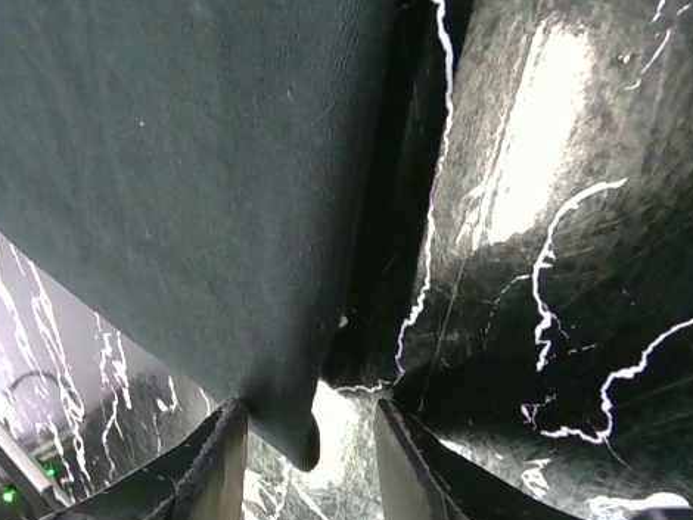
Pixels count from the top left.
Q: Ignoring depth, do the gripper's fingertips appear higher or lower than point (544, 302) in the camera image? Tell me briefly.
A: The gripper's fingertips are lower in the camera image.
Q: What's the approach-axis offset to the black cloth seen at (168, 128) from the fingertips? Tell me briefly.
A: Something like 0.056 metres.
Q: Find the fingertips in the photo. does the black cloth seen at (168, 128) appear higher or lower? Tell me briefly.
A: The black cloth seen at (168, 128) is higher in the photo.
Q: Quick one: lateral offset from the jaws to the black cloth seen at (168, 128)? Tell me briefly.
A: 0.036 metres to the left or so.
